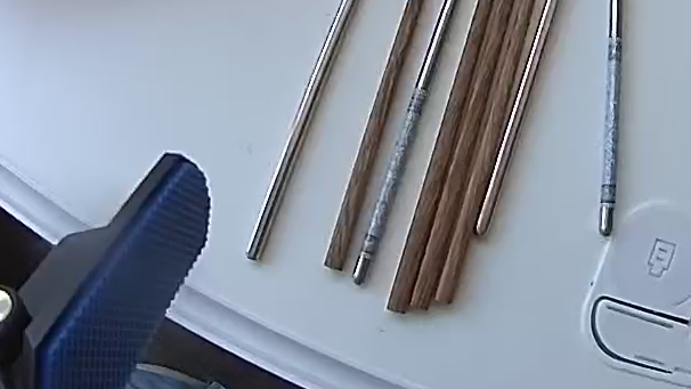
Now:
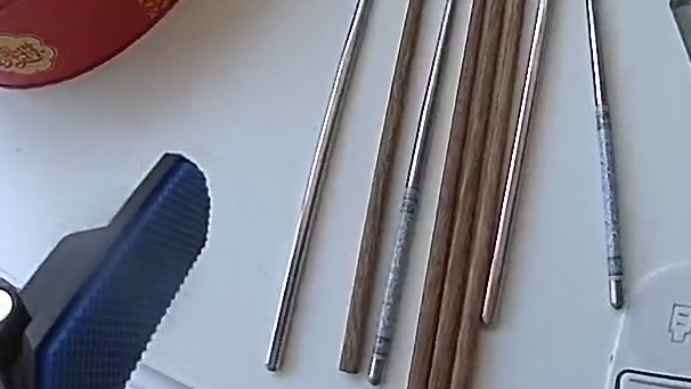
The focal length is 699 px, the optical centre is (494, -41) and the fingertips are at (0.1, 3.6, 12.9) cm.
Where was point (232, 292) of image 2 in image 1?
[221, 173]
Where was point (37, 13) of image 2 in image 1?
out of view
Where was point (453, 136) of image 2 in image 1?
[468, 43]
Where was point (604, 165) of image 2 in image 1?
[610, 95]
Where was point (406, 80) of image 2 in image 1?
out of view
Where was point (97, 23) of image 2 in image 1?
out of view
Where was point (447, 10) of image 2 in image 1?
out of view
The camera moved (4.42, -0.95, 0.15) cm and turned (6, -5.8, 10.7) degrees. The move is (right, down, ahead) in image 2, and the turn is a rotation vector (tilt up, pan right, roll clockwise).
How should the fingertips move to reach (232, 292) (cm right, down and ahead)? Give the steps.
In image 1: (221, 173)
Lens distortion: too large to triangulate
Depth by eye ≈ 25.6 cm
Right of the camera ≈ -11.1 cm
Down from the camera ≈ 14.1 cm
Offset = (right, down, depth) - fingertips = (-11.1, 14.1, 25.6) - (0.1, 3.6, 12.9) = (-11.2, 10.5, 12.7) cm
Would closing now pinch that exact spot? no
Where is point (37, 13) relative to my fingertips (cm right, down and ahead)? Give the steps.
In image 1: out of view, so can't triangulate
Depth by eye ≈ 26.3 cm
Right of the camera ≈ -20.4 cm
Down from the camera ≈ 2.4 cm
Offset = (right, down, depth) - fingertips = (-20.4, 2.4, 26.3) - (0.1, 3.6, 12.9) = (-20.5, -1.2, 13.4) cm
Would closing now pinch that exact spot? no
